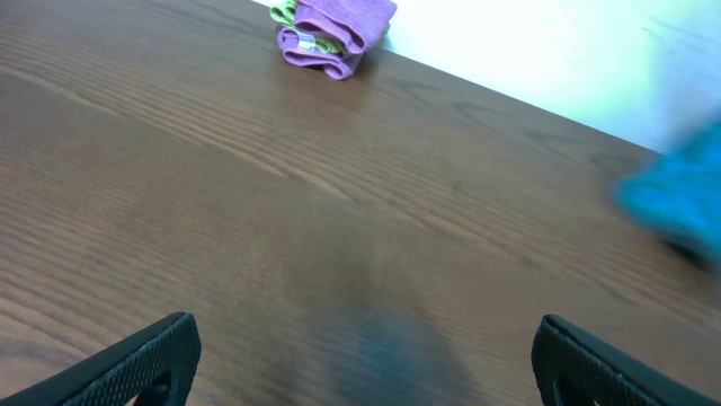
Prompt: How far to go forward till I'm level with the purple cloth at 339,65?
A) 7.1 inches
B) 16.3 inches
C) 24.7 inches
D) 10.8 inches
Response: B

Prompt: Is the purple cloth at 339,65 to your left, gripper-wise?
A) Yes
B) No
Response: A

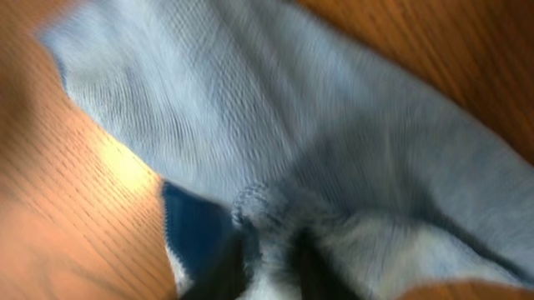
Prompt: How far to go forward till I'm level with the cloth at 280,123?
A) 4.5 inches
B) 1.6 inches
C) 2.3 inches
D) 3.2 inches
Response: D

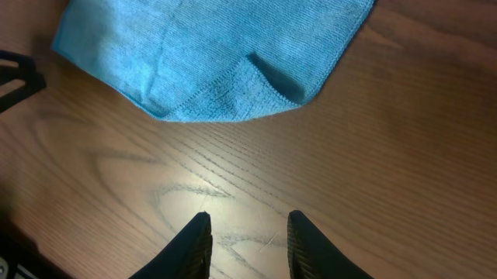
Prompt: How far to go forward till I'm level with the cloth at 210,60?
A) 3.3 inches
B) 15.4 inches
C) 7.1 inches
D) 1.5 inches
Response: C

